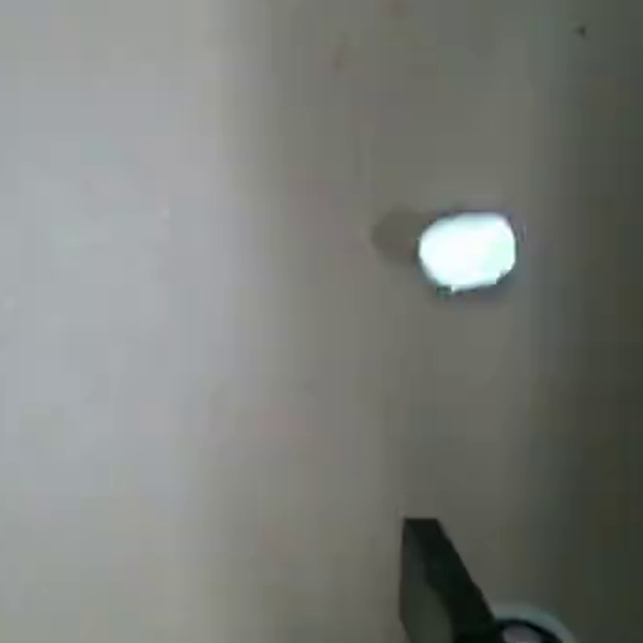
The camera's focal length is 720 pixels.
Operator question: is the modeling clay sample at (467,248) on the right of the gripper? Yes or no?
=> yes
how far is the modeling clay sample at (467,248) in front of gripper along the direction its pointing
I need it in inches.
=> 9.2
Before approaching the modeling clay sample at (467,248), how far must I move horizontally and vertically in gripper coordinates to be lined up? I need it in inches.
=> right by 5.0 and up by 1.8
